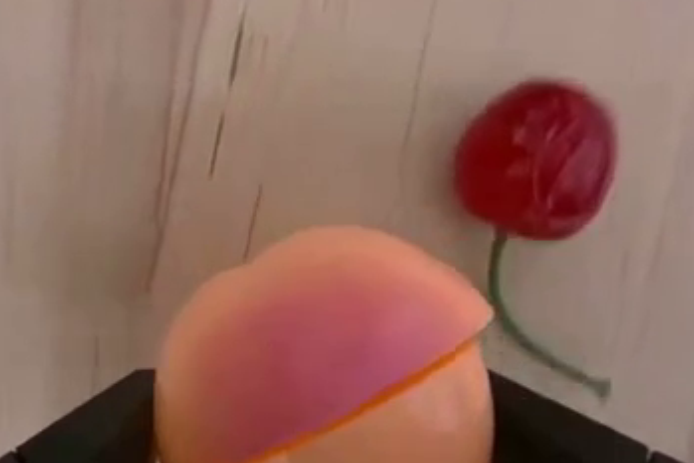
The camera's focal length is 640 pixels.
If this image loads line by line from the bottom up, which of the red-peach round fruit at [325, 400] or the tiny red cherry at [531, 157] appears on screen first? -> the red-peach round fruit
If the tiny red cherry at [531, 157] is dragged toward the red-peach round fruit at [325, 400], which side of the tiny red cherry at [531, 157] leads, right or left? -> left
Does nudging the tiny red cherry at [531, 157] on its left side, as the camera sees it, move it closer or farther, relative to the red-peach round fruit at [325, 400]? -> farther
